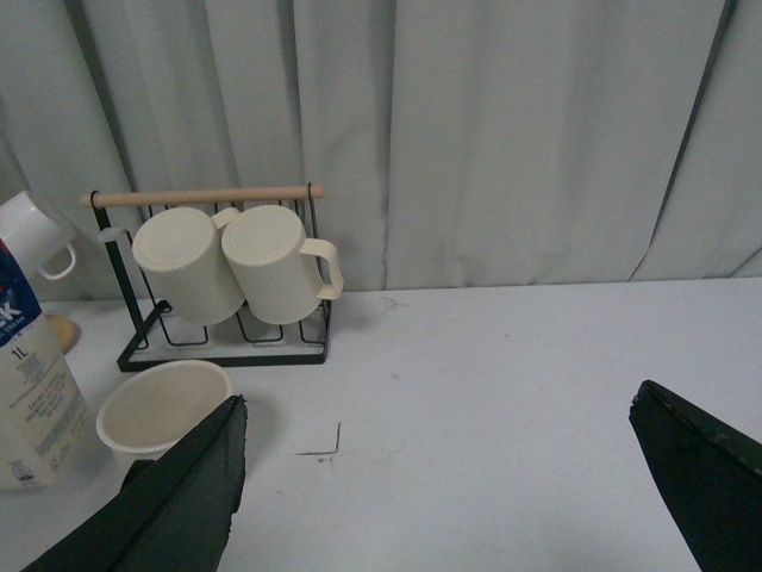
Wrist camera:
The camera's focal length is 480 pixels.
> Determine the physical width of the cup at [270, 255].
About 8.8 cm, judging by the image.
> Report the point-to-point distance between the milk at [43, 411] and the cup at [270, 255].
About 19.9 cm, straight-line.
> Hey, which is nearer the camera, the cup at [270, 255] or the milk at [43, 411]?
The milk, I think.
